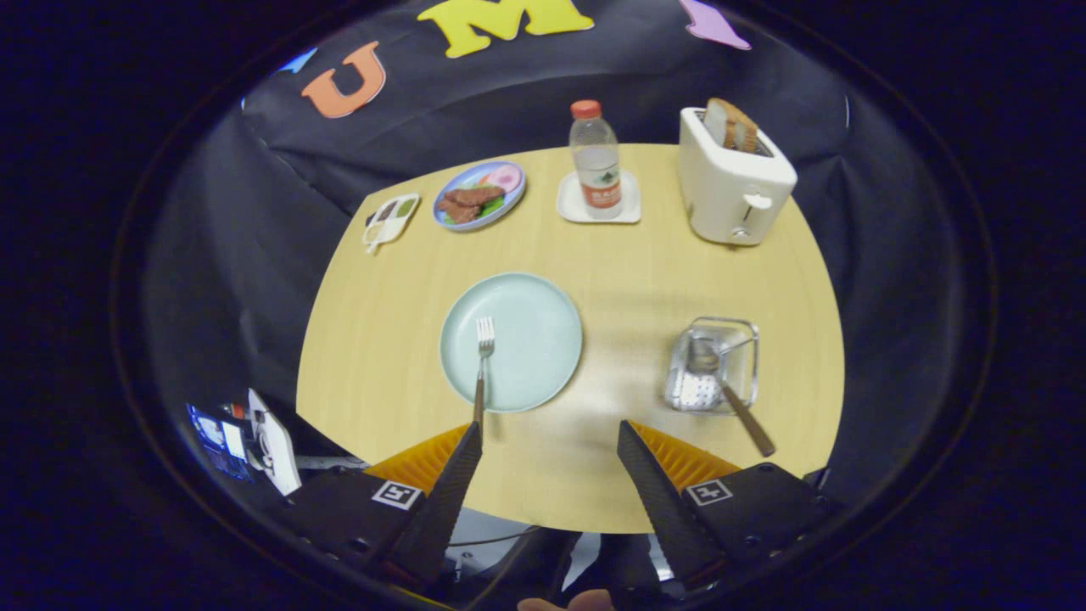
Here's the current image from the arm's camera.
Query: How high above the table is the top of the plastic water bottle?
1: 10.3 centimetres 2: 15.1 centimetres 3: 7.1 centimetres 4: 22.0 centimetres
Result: 4
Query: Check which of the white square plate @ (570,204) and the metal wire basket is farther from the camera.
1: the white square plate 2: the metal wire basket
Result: 1
